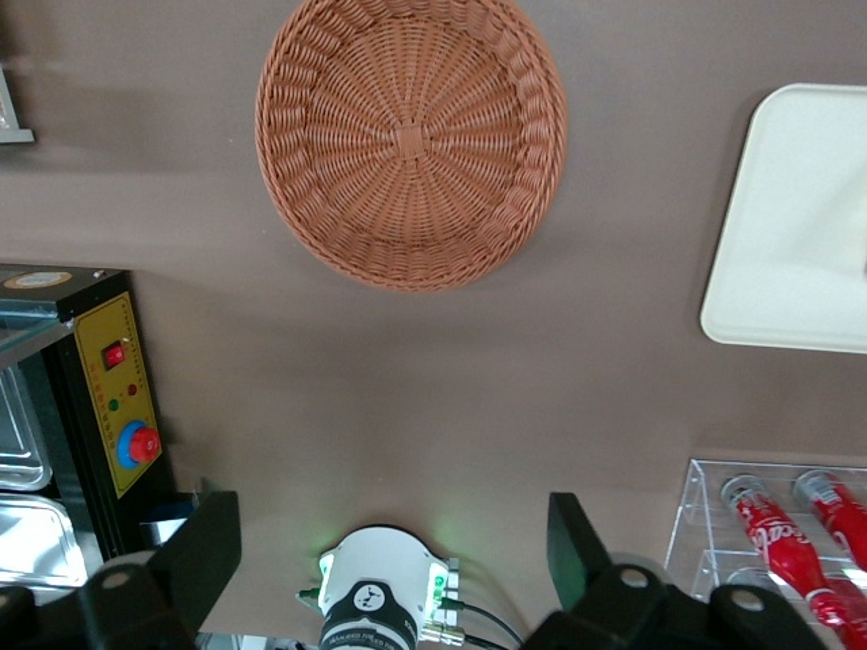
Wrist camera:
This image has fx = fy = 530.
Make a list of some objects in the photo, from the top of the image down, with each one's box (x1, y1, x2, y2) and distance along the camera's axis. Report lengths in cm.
round wicker basket: [256, 0, 566, 291], 53.4 cm
white rectangular tray: [702, 84, 867, 353], 56.1 cm
black and yellow machine: [0, 264, 177, 592], 57.3 cm
clear acrylic box: [665, 459, 867, 649], 71.3 cm
red soda bottle: [792, 470, 867, 570], 61.0 cm
red soda bottle: [721, 475, 845, 627], 56.1 cm

